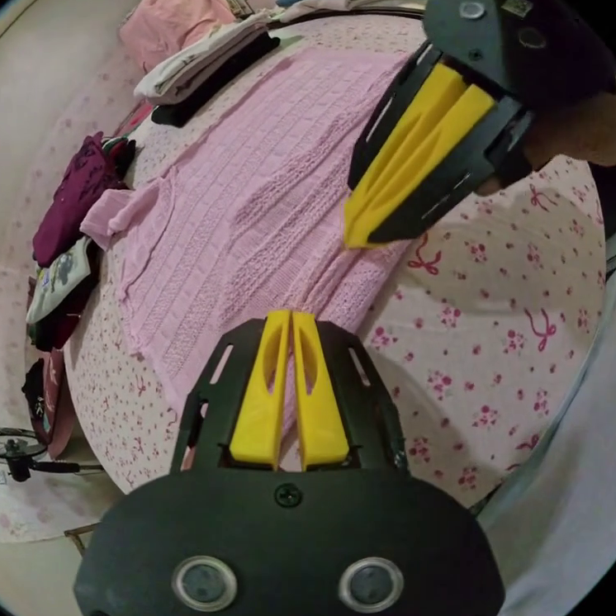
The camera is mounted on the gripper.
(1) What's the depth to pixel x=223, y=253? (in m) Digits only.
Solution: 0.257
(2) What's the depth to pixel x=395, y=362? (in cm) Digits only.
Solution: 17.5
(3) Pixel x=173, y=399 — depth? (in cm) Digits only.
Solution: 24.9
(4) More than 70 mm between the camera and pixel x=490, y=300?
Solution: Yes.
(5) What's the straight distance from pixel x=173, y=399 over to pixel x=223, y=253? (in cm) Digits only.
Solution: 19.3
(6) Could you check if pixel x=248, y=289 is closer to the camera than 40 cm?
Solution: Yes.
